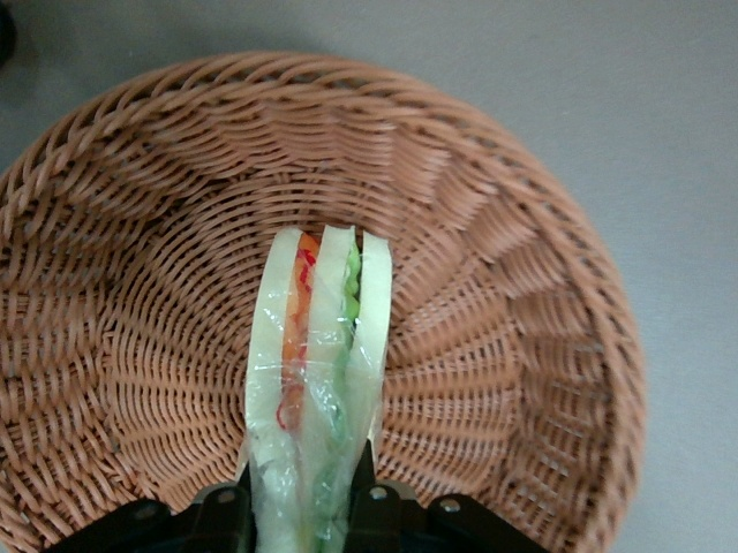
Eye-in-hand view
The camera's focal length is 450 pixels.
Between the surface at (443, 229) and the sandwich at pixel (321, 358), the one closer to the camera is the sandwich at pixel (321, 358).
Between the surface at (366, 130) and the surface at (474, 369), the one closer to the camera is the surface at (366, 130).
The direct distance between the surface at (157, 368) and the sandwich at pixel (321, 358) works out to 110 millimeters.
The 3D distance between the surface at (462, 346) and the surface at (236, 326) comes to 112 millimeters.
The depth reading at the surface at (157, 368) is 218 millimeters.
